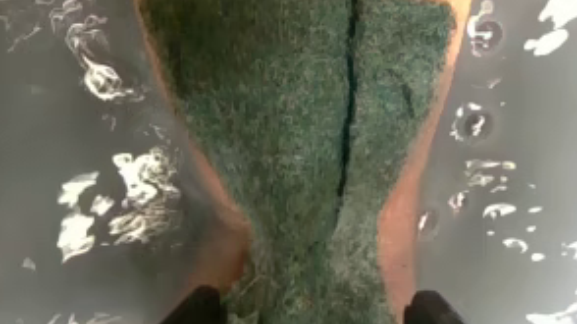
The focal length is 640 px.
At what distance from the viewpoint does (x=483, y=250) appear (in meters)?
0.130

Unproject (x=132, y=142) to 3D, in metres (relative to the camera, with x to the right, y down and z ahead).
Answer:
(-0.032, -0.004, 0.132)

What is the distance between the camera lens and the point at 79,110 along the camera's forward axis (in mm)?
131

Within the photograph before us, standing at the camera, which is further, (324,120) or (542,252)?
(542,252)

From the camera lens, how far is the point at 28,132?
132 millimetres

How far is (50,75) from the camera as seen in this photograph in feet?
0.417

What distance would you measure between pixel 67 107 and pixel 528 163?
0.092 m

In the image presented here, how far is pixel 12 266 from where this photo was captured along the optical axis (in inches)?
5.64

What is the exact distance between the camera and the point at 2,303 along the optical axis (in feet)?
0.479

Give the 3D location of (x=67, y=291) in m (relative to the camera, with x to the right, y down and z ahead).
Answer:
(-0.048, 0.028, 0.146)

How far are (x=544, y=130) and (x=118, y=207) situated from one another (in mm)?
88

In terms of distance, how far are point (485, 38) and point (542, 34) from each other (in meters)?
0.010

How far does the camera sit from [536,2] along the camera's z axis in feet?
0.357

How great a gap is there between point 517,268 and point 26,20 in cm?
10.9

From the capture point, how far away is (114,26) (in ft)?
0.402

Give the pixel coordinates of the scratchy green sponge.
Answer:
(305, 75)
